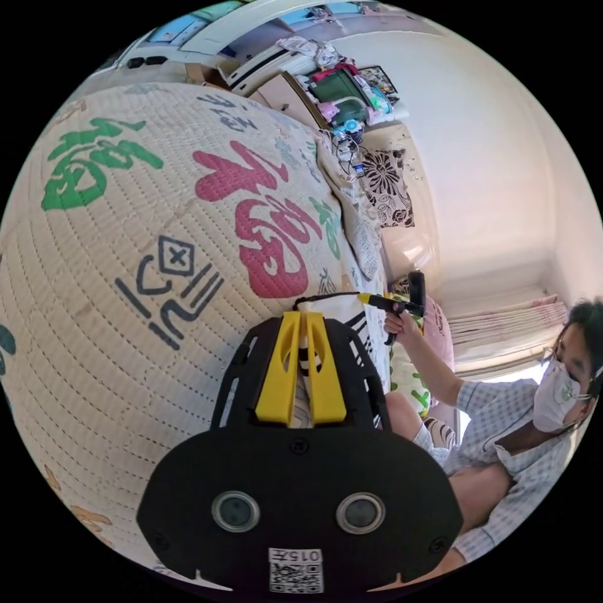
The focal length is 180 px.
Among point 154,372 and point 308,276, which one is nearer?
point 154,372

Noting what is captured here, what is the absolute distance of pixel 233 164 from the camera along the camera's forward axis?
0.532ft

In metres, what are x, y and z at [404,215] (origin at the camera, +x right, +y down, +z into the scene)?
(0.803, -0.739, 1.160)

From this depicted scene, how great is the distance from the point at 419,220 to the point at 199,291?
1.940m

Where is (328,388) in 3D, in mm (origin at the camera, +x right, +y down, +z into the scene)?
(11, 35, 71)

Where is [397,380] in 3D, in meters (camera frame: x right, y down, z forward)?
(0.600, 0.464, 0.981)

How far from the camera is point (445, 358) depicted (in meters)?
1.054

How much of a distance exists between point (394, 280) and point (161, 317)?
2070mm

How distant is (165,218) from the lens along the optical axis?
9.5cm

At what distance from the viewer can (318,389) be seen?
7.1cm

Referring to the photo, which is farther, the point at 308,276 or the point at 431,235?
the point at 431,235

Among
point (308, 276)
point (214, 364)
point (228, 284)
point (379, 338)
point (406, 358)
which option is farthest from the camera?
point (406, 358)

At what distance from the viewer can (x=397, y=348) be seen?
108.1 cm

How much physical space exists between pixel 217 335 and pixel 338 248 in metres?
0.389

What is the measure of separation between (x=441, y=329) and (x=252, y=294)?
1.600 metres

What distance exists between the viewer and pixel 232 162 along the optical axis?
162mm

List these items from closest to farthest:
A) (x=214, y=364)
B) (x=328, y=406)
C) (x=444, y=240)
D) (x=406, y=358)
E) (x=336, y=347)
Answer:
(x=328, y=406), (x=336, y=347), (x=214, y=364), (x=406, y=358), (x=444, y=240)

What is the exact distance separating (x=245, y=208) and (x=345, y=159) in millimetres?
1004

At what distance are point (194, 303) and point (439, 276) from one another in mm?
2363

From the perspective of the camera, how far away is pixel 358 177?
2.986 ft

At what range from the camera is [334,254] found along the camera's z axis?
0.389 meters

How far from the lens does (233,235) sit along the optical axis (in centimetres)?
15.2

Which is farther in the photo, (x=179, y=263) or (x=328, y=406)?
(x=179, y=263)
